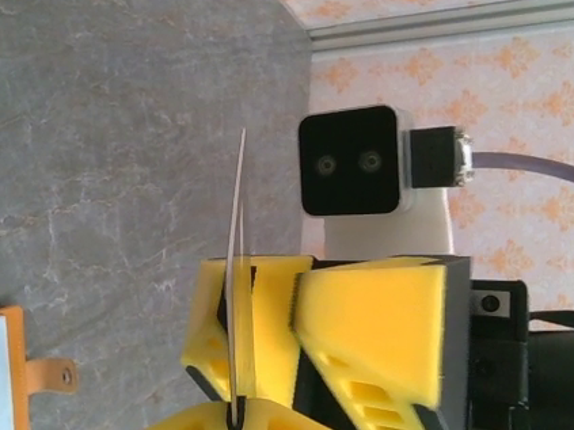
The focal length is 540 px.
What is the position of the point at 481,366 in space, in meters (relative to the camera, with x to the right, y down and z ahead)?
(0.061, 0.048, 0.175)

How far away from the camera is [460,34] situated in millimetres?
804

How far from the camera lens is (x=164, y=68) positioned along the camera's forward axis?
46.7cm

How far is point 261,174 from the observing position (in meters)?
0.667

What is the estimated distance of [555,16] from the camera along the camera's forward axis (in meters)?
0.754

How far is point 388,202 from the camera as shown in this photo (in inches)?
7.83

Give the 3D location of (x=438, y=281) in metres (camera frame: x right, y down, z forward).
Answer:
(0.036, 0.016, 0.131)

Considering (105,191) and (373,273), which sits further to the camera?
(105,191)

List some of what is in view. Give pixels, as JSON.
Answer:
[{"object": "black credit card", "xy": [236, 244]}]

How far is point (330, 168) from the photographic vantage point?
20.8 cm

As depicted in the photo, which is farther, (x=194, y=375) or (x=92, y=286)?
(x=92, y=286)

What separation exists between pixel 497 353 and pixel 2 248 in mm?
274

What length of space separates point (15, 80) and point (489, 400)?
30.6 centimetres

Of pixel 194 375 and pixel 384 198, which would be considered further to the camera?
pixel 384 198

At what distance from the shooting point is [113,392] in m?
0.407

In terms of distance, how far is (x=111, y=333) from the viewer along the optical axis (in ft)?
1.326

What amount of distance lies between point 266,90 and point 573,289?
1.544 ft

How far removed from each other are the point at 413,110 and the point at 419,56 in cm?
8.3
